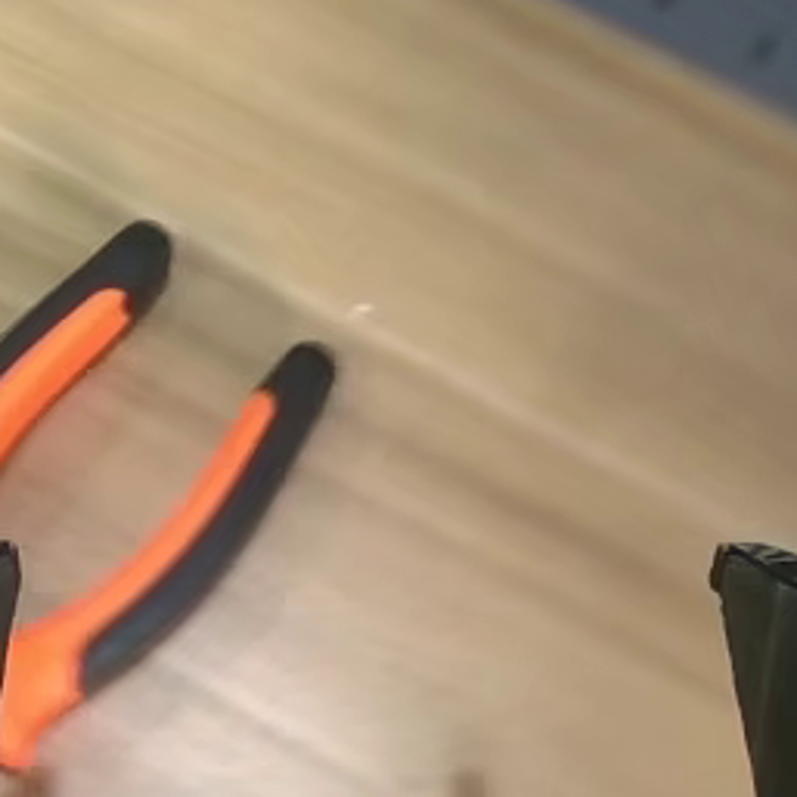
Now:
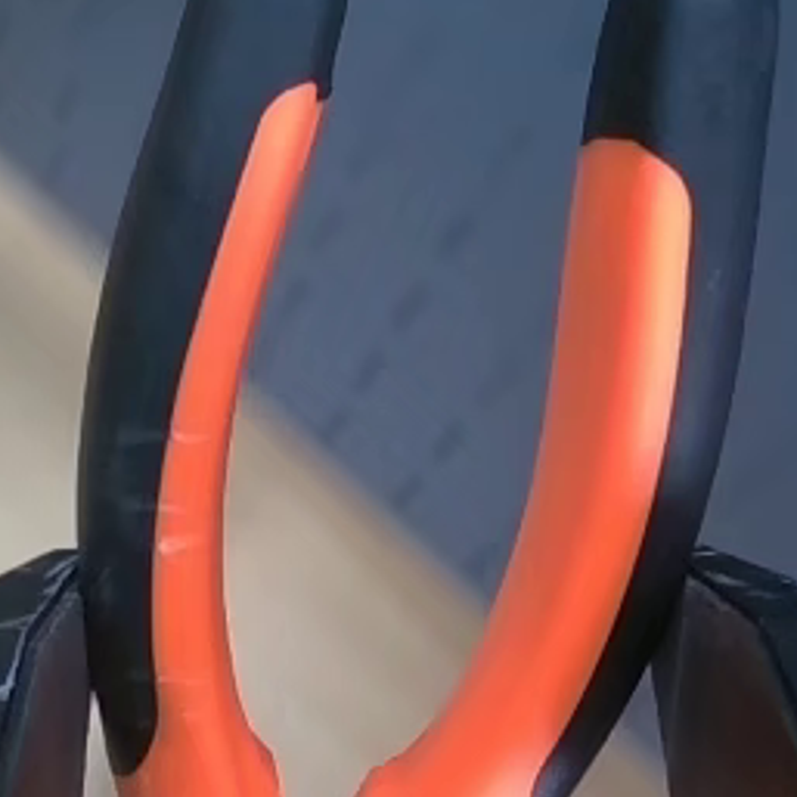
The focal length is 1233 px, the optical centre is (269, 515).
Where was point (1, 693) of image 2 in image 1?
on the gripper
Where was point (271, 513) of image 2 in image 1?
out of view
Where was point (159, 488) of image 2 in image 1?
moved
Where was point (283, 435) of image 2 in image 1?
out of view
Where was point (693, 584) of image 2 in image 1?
on the gripper
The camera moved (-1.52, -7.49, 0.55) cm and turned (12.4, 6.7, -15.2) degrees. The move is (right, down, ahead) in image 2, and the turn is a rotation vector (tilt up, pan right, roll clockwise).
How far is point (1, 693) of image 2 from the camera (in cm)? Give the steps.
In image 1: it moves with the camera, so can't triangulate
Depth by eye ≈ 9.1 cm
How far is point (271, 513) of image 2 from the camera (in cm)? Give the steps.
In image 1: out of view, so can't triangulate
Depth by eye ≈ 29.6 cm
